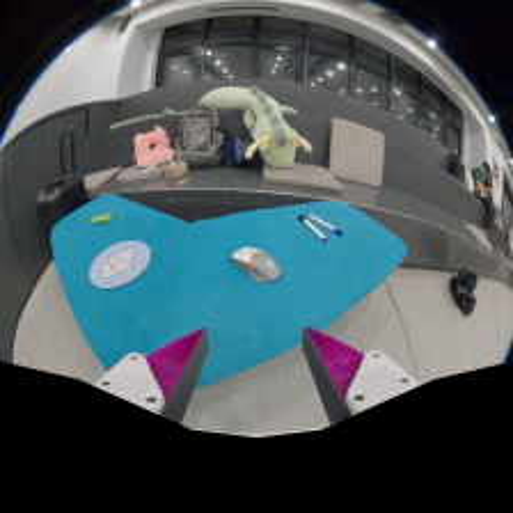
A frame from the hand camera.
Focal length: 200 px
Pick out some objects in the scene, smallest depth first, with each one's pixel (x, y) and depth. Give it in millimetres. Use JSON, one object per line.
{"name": "computer mouse", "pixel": [255, 262], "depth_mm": 453}
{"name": "round light blue mat", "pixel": [333, 255], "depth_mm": 558}
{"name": "small green object", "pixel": [104, 218], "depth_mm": 604}
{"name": "beige cushion", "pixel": [95, 182], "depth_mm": 956}
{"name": "green dragon plush toy", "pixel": [273, 136], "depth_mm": 971}
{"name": "beige cushion", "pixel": [172, 170], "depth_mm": 1012}
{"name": "beige cushion", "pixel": [296, 175], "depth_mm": 1082}
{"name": "gray backpack", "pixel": [198, 140], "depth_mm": 1103}
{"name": "dark blue bag", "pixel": [232, 150], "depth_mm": 1166}
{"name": "pink plush toy", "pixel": [152, 147], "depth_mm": 1176}
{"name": "beige cushion", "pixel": [356, 152], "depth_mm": 1198}

